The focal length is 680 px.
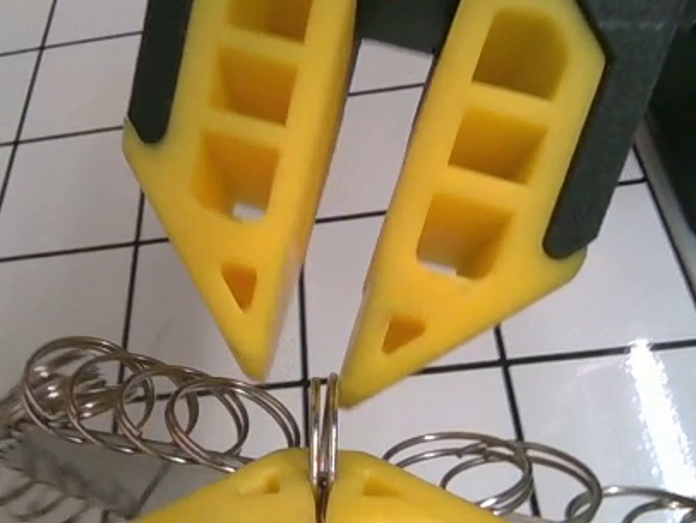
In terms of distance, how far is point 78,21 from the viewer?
20.81 inches

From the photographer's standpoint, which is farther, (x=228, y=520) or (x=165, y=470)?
(x=165, y=470)

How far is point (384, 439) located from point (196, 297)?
133 millimetres

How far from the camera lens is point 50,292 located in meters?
0.393

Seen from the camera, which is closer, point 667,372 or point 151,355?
point 667,372

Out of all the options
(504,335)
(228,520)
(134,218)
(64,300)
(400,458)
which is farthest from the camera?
(134,218)

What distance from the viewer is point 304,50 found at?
0.087m

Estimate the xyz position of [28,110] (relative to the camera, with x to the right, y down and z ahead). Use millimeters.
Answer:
(-234, -110, 479)

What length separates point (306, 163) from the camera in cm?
8.9

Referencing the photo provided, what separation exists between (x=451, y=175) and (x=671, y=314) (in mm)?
299

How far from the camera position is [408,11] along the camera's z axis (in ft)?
0.423

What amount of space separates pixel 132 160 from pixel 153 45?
0.015 metres

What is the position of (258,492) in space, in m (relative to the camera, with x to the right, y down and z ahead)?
(-0.011, 0.027, 0.080)

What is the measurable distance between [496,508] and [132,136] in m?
0.266

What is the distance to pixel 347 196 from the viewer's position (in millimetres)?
407

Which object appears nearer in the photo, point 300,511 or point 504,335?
point 300,511

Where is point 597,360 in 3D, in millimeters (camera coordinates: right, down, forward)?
(121, 48, 338)

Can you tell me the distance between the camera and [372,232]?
0.392 m

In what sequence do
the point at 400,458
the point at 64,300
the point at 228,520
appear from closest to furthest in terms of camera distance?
1. the point at 228,520
2. the point at 400,458
3. the point at 64,300

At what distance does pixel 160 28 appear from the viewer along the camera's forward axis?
8.7cm

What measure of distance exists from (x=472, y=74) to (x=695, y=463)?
0.284 metres

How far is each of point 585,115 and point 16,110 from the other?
1.601 feet

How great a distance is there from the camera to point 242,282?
0.094 metres
